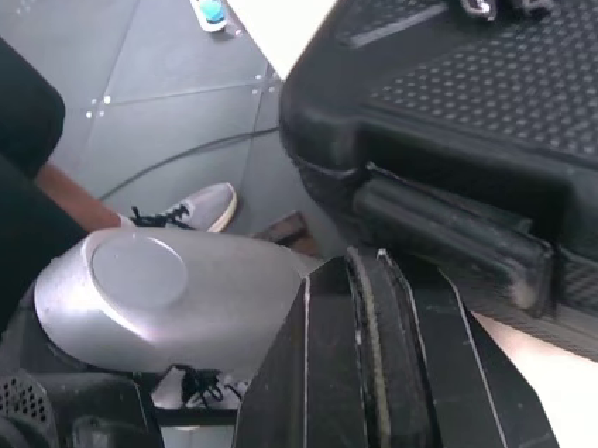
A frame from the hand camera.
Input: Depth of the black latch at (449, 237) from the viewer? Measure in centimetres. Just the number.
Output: 7.9
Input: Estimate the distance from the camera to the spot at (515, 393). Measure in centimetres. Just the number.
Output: 6.3
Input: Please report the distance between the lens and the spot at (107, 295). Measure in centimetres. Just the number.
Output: 32.1
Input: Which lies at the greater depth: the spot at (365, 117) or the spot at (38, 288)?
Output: spot at (38, 288)
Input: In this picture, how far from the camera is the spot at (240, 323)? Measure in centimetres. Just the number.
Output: 36.9
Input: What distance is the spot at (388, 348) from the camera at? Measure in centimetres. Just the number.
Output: 6.5
